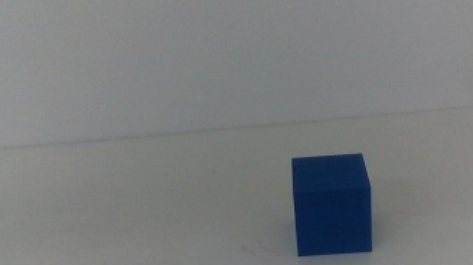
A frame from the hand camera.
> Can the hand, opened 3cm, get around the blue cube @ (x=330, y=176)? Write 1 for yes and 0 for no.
0
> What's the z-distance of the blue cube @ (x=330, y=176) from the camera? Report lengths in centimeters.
Maybe 44.4cm.
